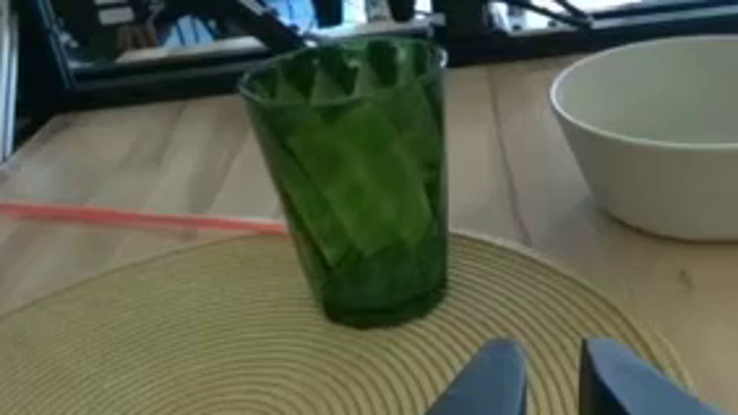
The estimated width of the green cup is 7.2 centimeters.
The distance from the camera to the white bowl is 51.7 centimeters.
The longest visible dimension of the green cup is 13.2 centimeters.
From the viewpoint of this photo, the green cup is 33.8 centimeters away.
